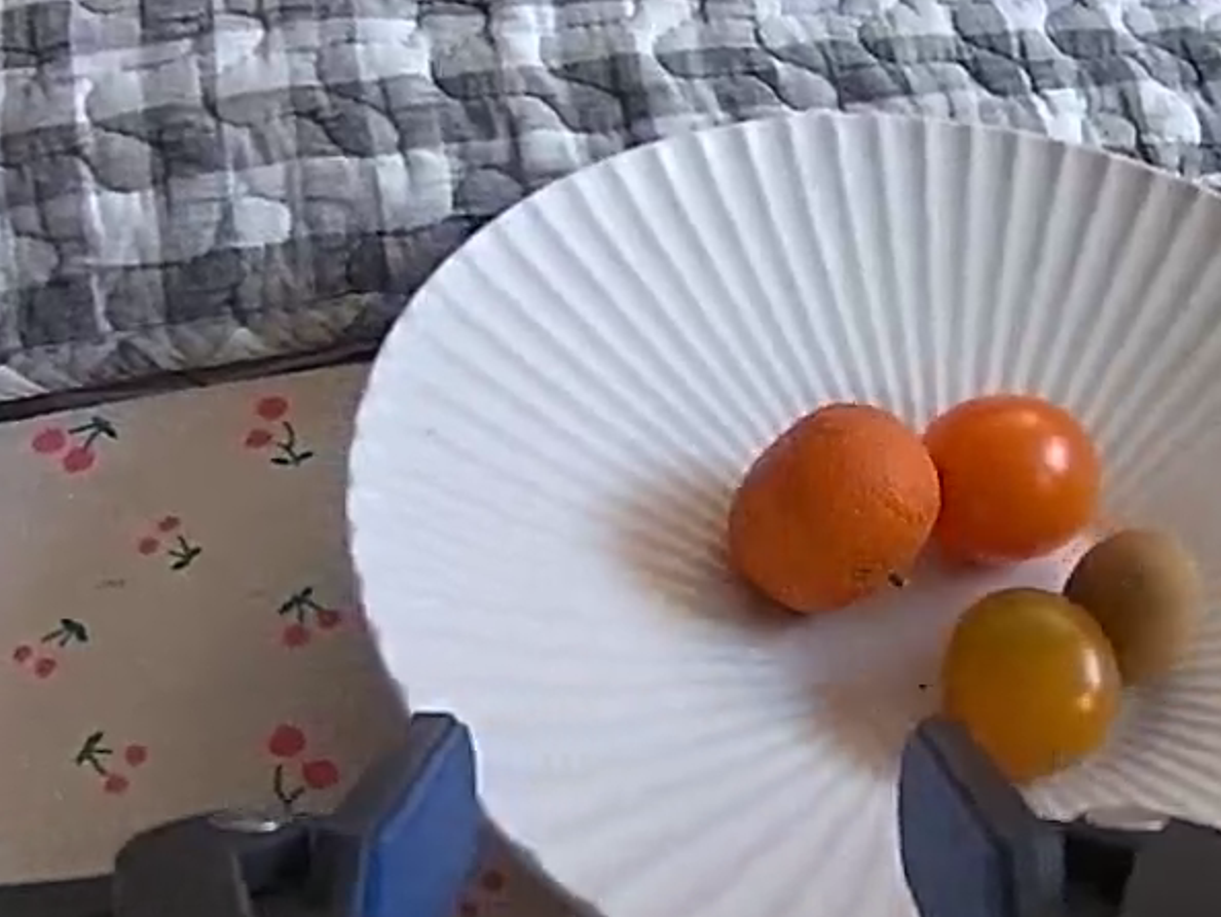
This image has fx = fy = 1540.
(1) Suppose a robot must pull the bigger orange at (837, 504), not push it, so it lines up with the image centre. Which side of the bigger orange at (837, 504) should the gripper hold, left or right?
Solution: Left
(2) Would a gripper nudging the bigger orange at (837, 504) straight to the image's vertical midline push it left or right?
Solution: Left
